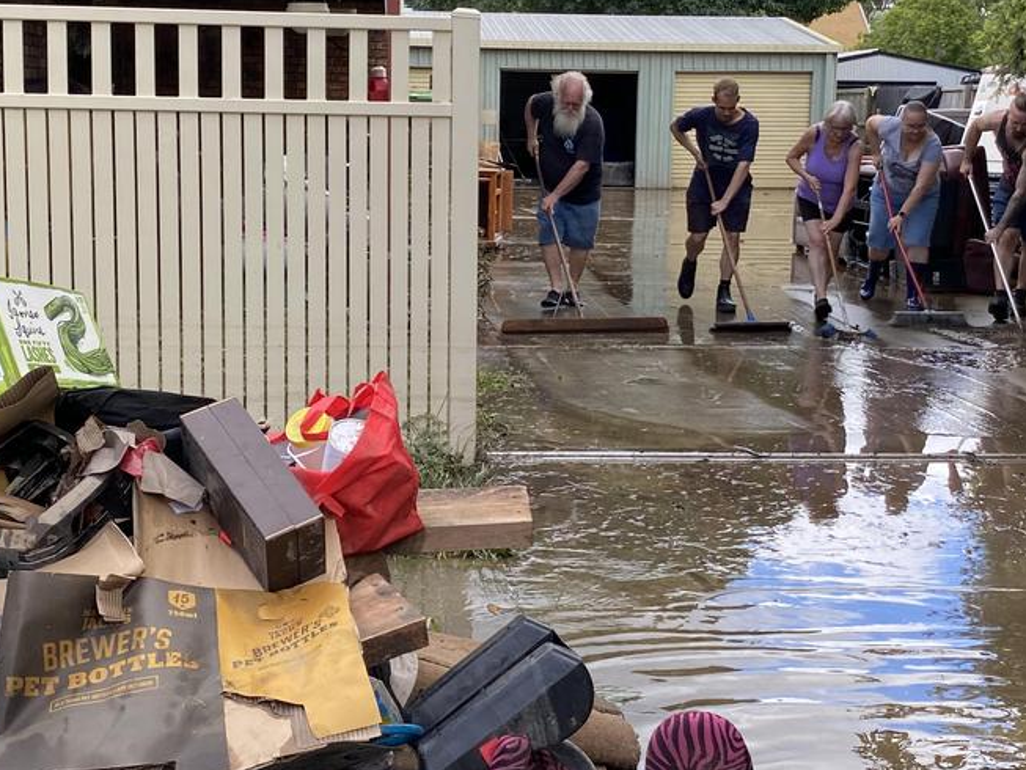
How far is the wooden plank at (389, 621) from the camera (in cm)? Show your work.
Edges: (370, 574), (402, 655)
True size ≈ 19.7 cm
Apparent size = √((402 - 370)² + (655 - 574)²) = 87 px
Focal length ≈ 1470 px
Depth = focal length · true size / apparent size = 1470 · 19.7 / 87 = 332.9 cm
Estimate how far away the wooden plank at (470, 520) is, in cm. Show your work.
Edges: (408, 541), (533, 534)
True size ≈ 33.3 cm
Apparent size = √((533 - 408)² + (541 - 534)²) = 125 px
Depth = focal length · true size / apparent size = 1470 · 33.3 / 125 = 391.6 cm
